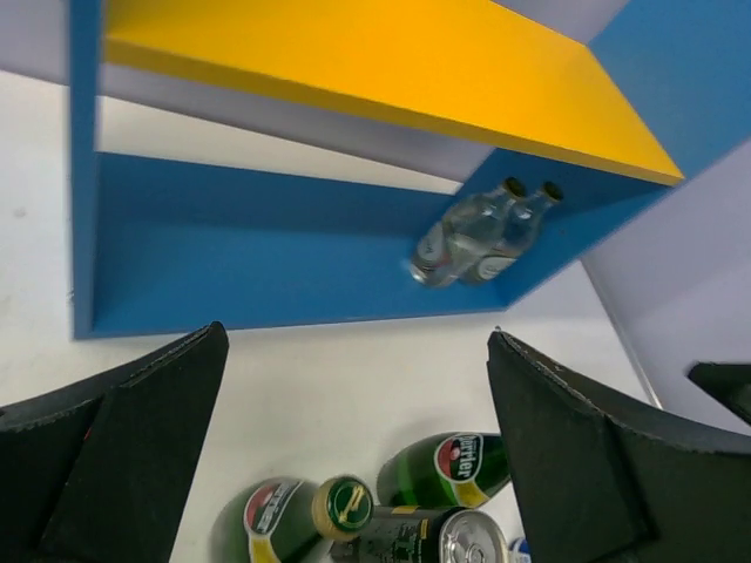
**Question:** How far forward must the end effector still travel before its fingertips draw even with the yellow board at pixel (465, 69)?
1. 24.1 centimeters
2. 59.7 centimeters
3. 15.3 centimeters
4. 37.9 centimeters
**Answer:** 1

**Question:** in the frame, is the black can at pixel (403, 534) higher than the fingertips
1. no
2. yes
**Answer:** 1

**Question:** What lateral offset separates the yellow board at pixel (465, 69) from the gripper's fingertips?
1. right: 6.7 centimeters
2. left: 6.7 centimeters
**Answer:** 1

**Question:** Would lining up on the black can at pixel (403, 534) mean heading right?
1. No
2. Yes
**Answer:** 2

